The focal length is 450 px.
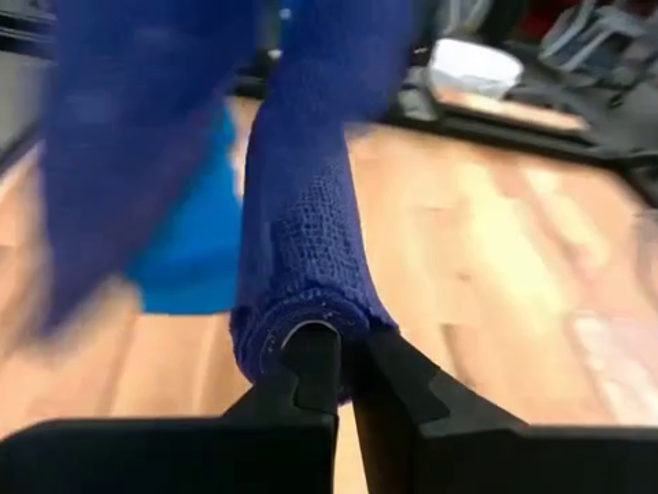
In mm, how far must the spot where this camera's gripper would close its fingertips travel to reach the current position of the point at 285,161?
50

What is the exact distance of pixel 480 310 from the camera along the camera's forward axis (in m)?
0.38

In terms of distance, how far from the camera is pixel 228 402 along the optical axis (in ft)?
0.85

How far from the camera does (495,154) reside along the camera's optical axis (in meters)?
0.61

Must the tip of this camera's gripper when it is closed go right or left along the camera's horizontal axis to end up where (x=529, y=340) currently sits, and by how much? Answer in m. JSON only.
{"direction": "right", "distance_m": 0.157}

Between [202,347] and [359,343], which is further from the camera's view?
[202,347]

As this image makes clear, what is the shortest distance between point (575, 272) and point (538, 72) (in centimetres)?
374.3

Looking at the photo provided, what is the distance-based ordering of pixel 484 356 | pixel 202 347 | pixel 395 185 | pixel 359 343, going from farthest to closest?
pixel 395 185
pixel 484 356
pixel 202 347
pixel 359 343

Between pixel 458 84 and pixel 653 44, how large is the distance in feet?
7.03

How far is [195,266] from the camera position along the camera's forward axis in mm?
325

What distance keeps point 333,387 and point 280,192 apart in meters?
0.07

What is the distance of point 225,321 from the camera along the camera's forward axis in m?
0.30

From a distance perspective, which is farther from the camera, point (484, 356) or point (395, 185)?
point (395, 185)

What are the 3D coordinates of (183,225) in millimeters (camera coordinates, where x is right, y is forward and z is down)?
(-118, 351, -17)

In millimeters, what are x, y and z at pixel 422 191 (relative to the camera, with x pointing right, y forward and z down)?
(102, 492, -61)

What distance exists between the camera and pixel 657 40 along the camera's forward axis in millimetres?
2974

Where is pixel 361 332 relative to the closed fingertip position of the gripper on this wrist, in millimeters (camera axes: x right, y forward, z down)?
(3, -20, -2)

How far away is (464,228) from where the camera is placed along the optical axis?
0.46 m

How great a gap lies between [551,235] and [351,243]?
0.45 meters

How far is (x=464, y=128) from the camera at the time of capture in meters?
0.61

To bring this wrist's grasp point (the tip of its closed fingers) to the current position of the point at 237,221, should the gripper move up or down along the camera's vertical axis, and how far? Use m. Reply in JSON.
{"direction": "up", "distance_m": 0.040}

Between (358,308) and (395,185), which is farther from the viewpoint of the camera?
(395,185)

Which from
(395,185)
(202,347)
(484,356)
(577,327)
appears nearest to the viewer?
(202,347)

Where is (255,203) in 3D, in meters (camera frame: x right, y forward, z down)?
(-0.020, 0.121, -0.012)

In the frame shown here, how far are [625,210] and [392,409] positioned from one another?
0.63 metres

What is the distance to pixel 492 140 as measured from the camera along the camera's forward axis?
24.38 inches

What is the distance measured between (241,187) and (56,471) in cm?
38.6
